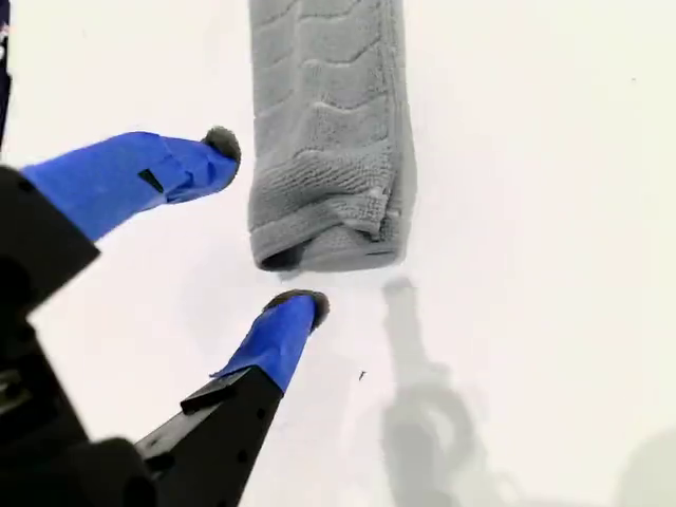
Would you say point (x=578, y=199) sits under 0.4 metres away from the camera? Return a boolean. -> True
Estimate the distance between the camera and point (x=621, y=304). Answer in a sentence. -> The range from the camera to point (x=621, y=304) is 0.165 metres.
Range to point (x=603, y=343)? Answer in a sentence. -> The z-distance from the camera to point (x=603, y=343) is 0.168 metres.
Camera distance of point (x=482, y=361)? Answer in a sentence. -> As far as I can tell, point (x=482, y=361) is 0.195 metres from the camera.
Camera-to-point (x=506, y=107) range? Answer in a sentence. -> The camera depth at point (x=506, y=107) is 0.198 metres.
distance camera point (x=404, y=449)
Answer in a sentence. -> The camera depth at point (x=404, y=449) is 0.212 metres.
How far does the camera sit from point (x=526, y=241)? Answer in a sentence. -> From where the picture was taken, point (x=526, y=241) is about 0.188 metres away.
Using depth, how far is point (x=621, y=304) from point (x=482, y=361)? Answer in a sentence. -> The distance separating point (x=621, y=304) and point (x=482, y=361) is roughly 0.056 metres.
